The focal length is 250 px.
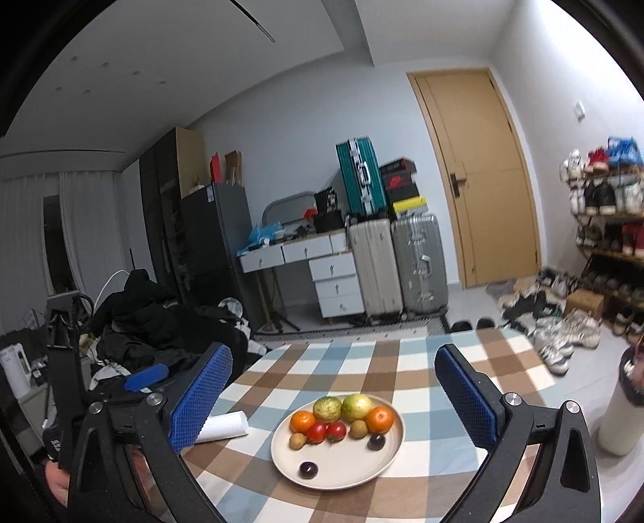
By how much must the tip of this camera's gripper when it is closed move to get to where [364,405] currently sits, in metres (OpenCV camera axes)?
(0.048, 0.166, 0.227)

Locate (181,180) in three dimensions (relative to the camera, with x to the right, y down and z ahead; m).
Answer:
(-1.722, -1.109, 2.261)

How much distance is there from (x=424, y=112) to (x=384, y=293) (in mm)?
1843

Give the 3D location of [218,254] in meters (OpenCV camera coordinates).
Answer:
(-1.091, -0.225, 2.170)

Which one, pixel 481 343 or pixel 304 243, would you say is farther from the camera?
pixel 304 243

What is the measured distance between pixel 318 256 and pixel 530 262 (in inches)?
86.00

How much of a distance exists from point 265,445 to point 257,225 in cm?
245.5

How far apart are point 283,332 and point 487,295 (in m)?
1.913

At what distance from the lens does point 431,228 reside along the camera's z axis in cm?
170.8

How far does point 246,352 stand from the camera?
96.3 cm

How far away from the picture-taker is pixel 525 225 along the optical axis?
191.4 cm

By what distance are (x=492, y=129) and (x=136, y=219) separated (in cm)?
444.6

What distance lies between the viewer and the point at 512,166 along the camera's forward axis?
5.956ft

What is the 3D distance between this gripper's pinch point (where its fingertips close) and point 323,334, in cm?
194.9

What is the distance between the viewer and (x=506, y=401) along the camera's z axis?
6.2cm

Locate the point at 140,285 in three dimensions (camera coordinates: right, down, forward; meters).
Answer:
(-0.705, 0.024, 0.700)

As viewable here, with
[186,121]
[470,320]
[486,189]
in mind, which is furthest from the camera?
[186,121]

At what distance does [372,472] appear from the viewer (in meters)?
0.250

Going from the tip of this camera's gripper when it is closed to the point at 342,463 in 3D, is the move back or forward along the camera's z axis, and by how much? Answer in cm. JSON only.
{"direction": "forward", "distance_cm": 15.4}

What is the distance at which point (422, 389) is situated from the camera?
16.32 inches

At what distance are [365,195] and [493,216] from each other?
1.322 meters

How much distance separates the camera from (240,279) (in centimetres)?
223.3

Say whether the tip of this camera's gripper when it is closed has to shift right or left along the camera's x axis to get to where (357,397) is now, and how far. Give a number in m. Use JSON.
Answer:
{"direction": "right", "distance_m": 0.038}

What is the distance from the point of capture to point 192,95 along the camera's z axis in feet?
6.411

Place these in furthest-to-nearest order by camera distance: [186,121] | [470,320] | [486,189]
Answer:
[186,121] > [486,189] > [470,320]

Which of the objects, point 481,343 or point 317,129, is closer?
point 481,343
